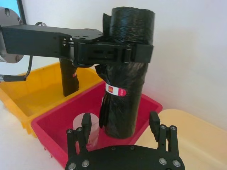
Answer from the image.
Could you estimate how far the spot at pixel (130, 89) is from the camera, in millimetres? 165 mm
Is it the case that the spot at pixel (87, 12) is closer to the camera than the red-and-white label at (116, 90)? nope
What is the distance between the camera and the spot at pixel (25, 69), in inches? 21.6 in
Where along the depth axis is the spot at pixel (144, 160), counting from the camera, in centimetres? 10.0 cm
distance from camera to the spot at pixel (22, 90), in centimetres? 42.1 cm
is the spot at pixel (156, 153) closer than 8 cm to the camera nope
